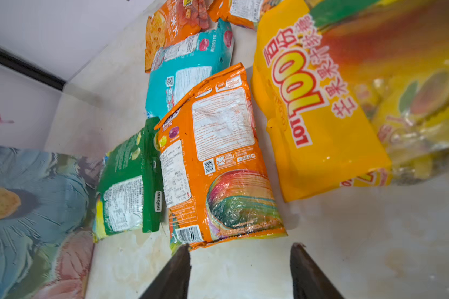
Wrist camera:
> If the orange packet at (220,201) had been mistakenly moved to exactly where the dark green packet at (131,183) is, which way would it need to go back in the image, right or left?
right
> If the dark green packet at (131,183) got shoved toward the orange packet at (220,201), would it move to the right from the camera's view?
yes
